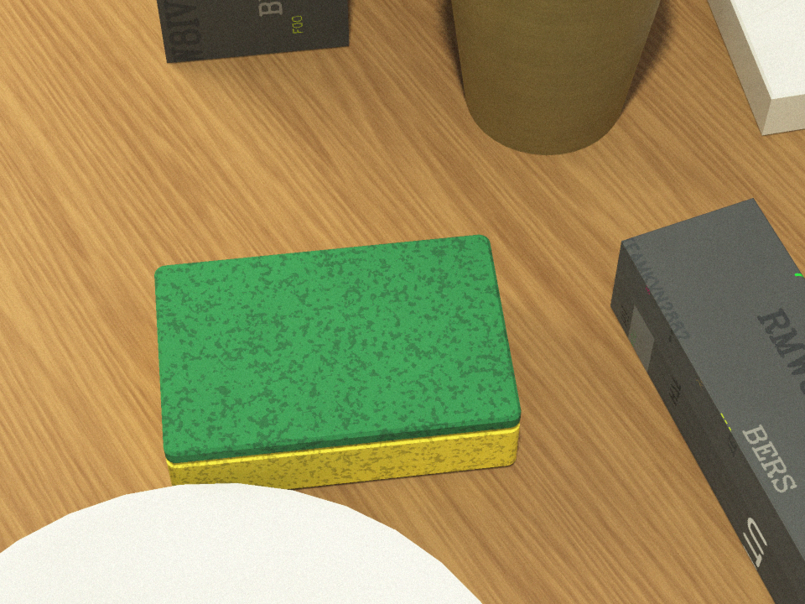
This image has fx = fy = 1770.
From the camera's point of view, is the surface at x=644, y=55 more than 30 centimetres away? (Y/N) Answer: Y.
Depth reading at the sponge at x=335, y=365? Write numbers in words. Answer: Fifty-three centimetres.
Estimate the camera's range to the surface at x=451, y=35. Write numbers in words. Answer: Sixty-five centimetres.
